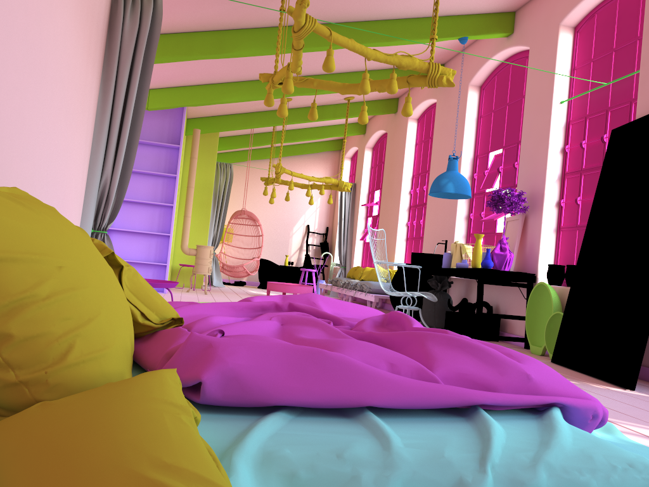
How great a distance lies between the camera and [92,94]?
4.06m

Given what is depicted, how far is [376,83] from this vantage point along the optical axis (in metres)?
5.17

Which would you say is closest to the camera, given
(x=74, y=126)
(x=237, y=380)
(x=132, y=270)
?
(x=237, y=380)

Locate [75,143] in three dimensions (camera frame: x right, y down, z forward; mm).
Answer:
(-1630, -695, 3673)

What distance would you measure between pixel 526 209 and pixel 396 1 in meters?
2.73

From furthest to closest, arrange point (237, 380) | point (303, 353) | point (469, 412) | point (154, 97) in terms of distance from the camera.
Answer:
point (154, 97), point (469, 412), point (303, 353), point (237, 380)

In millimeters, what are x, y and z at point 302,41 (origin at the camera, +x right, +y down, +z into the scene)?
(-175, -1619, 4366)

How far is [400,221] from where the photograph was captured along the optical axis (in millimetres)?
10401

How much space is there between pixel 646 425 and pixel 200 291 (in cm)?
834

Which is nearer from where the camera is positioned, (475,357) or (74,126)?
(475,357)

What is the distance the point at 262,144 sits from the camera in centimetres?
1244

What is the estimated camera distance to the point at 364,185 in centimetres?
1296

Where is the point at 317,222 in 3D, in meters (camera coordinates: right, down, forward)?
(-0.19, -0.74, 15.00)

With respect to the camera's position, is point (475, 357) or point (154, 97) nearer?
point (475, 357)

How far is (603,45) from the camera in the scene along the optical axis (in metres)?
5.79

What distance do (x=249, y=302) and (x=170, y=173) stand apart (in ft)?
22.7

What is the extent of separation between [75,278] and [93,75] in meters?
3.09

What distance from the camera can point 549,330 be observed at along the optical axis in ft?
17.8

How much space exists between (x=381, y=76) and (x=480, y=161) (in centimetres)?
213

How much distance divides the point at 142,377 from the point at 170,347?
0.61 m

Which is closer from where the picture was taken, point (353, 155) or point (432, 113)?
point (432, 113)

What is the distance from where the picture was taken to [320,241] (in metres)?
15.0

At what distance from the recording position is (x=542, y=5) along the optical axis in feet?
21.5
